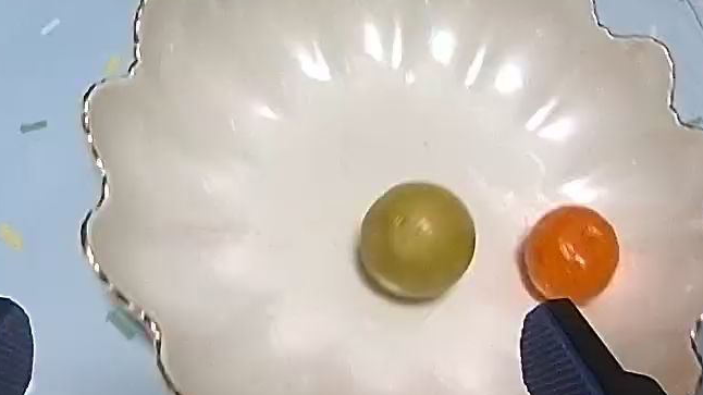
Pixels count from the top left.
Operator: Confirm or deny: the green fruit at (420, 238) is wider than 100 millimeters. Return a boolean.
Robot: False
Operator: Quick one: depth of the white bowl at (359, 62)?
Robot: Roughly 350 millimeters
